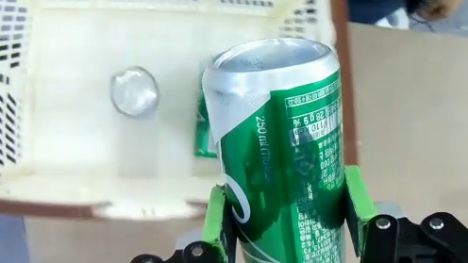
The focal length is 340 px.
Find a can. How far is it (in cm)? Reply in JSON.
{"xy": [271, 90], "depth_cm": 10.4}
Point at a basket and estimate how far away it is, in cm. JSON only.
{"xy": [78, 6], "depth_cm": 40.8}
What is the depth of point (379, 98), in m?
0.58
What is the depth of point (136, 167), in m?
0.42
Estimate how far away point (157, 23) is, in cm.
46.0
